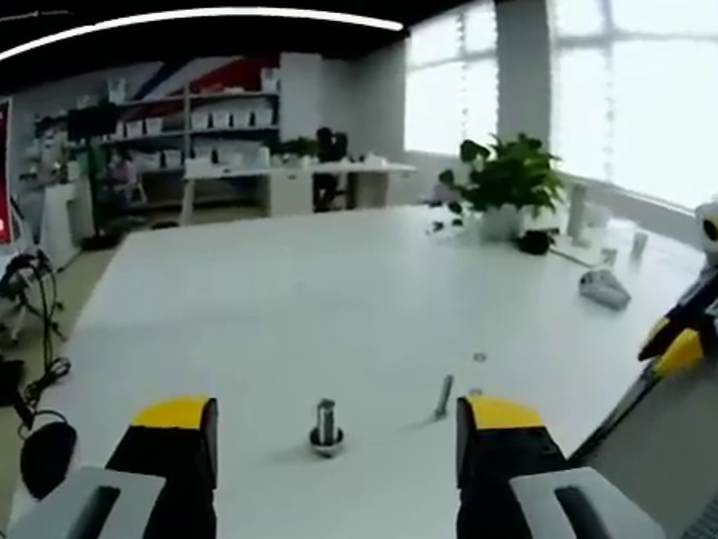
Camera-wise, the point at <98, 429> or the worktop at pixel <278, 308>, which is closer?
Answer: point at <98, 429>
Determine whether the point at <529, 228> or the point at <217, 111> is closer to the camera.
Answer: point at <529, 228>
Please give distance of the worktop at pixel <278, 308> from the point at <588, 400>. Report lengths in centimetres. Number only.
Answer: 55.1
Depth reading at the point at <193, 233> in centimetres? Number only.
Answer: 106.2
What is the distance between the camera and the point at <173, 372> in centimetres? Number only.
Answer: 41.9
Judge whether the point at <270, 109> lies more than 300 cm away from the camera. Return a boolean.
Answer: true
Where along the depth axis is the point at <588, 400>, counting from the camera in centimetres? Number only.
Answer: 37.7
